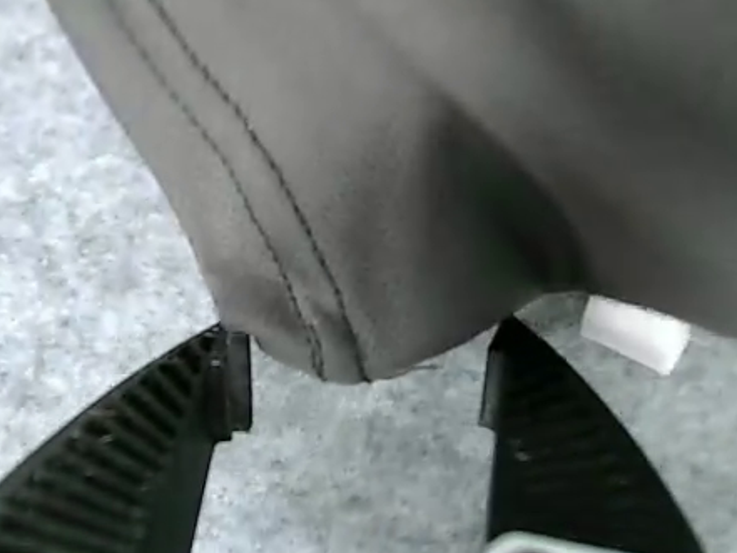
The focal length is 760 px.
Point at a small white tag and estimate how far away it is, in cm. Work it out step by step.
Location: (634, 333)
Opposite edges: (583, 313), (683, 352)
Size in the image = √((683 - 583)² + (352 - 313)²) = 107 px
True size ≈ 1.8 cm
Distance from the camera = focal length · true size / size in the image = 760 · 1.8 / 107 = 12.8 cm
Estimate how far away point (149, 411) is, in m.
0.10
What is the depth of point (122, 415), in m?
0.10
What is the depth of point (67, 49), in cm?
10.7
